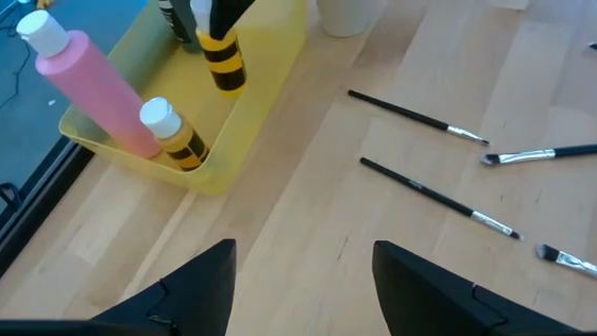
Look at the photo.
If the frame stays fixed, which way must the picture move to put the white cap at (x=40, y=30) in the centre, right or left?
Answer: Right.
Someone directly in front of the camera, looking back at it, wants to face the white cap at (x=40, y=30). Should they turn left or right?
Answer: Right.
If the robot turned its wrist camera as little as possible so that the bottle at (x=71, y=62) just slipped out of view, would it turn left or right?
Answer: Right.
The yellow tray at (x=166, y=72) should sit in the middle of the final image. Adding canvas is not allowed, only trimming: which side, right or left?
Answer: Right.
